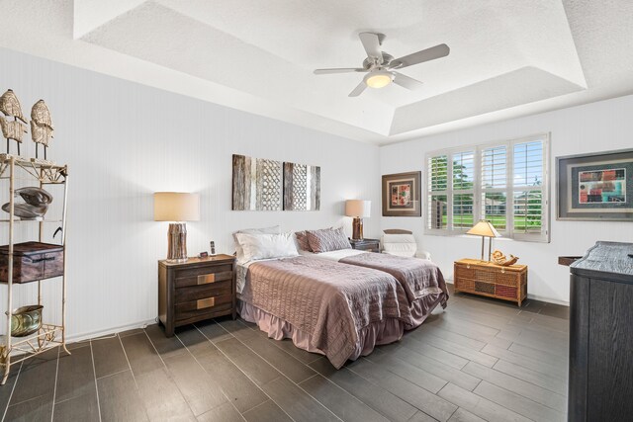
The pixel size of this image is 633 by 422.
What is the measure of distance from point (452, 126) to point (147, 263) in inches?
187

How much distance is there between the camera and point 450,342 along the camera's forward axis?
8.96ft

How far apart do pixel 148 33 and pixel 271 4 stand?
1107 millimetres

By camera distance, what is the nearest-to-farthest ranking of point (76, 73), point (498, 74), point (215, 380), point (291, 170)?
1. point (215, 380)
2. point (76, 73)
3. point (498, 74)
4. point (291, 170)

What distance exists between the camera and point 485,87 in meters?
3.67

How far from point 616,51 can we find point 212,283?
4.52 meters

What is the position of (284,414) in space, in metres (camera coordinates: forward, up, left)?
(1.77, -1.27, 0.20)

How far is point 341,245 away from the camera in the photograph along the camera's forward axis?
4480 mm

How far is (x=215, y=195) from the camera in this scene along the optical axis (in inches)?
144

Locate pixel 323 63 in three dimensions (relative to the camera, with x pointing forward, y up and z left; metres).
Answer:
(3.22, 1.68, -0.08)

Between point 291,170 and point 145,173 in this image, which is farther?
point 291,170

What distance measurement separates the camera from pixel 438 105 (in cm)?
421

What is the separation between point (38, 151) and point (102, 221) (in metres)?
0.80

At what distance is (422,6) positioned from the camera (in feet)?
7.64

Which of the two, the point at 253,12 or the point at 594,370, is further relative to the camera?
the point at 253,12

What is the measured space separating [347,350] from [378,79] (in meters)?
2.43

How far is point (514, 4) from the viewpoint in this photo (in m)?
2.22

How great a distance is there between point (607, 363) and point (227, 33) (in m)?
3.38

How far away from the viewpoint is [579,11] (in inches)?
85.0

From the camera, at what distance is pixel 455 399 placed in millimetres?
1906

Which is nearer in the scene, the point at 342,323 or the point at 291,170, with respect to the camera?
the point at 342,323

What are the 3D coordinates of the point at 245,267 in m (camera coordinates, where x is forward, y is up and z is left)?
(3.40, -0.68, 0.85)

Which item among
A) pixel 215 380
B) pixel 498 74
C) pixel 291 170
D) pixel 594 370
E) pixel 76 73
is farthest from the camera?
pixel 291 170
